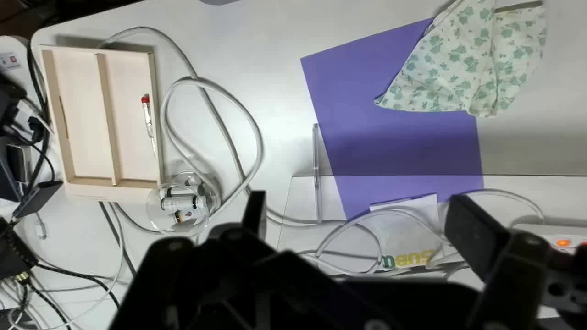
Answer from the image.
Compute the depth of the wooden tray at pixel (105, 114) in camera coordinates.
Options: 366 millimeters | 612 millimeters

612 millimeters

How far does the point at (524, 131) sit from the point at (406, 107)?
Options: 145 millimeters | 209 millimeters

209 millimeters

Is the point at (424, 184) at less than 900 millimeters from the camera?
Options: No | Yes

Yes

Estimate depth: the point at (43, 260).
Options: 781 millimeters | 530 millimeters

781 millimeters

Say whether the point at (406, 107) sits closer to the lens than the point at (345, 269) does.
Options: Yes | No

Yes

